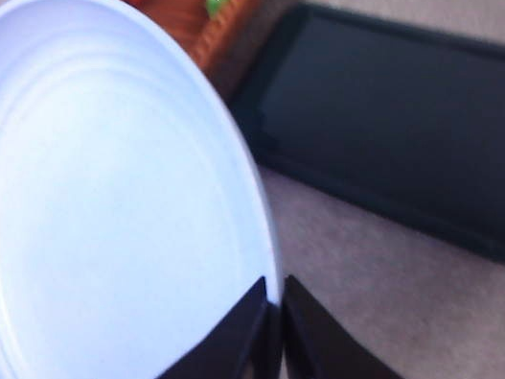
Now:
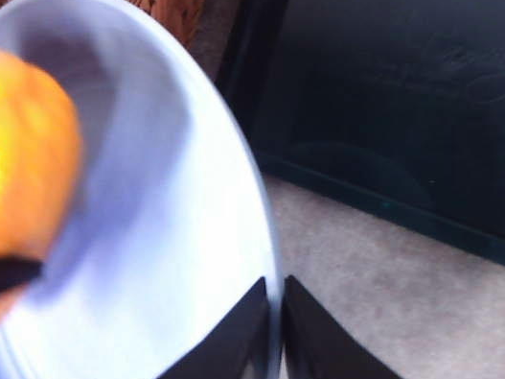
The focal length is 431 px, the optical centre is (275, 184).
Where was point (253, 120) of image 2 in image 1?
[255, 129]
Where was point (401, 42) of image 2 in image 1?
[360, 97]
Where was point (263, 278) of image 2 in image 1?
on the gripper
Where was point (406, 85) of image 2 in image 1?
[361, 121]
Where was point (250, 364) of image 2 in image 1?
on the gripper
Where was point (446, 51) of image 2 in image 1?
[386, 105]
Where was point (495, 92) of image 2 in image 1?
[412, 130]
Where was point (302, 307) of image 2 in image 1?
on the gripper
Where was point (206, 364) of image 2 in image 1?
on the gripper
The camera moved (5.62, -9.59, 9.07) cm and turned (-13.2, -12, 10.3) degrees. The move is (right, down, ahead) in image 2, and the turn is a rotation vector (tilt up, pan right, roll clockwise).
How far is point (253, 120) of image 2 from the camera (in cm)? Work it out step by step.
In image 1: (255, 129)
Lens distortion: small
Corrected for the turn = (255, 129) rotated by (13.2, 12, -10.3) degrees = (328, 19)
Disparity in y = 19 − 120 = -101 px
Pixels from centre = 19 − 184 = -165 px
Depth = (focal length × move down − pixels from centre × move ahead) ÷ disparity = (431 × (-9.59) − (-165) × 9.07) ÷ (-101) = (-4133.29 − (-1496.55)) ÷ (-101) = -2636.74 ÷ (-101) = 26.1 cm
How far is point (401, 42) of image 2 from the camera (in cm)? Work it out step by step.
In image 1: (360, 97)
Lens distortion: small
Corrected for the turn = (360, 97) rotated by (13.2, 12, -10.3) degrees = (441, -49)
Disparity in y = -49 − 42 = -91 px
Pixels from centre = -49 − 184 = -233 px
Depth = (focal length × move down − pixels from centre × move ahead) ÷ disparity = (431 × (-9.59) − (-233) × 9.07) ÷ (-91) = (-4133.29 − (-2113.31)) ÷ (-91) = -2019.98 ÷ (-91) = 22.2 cm
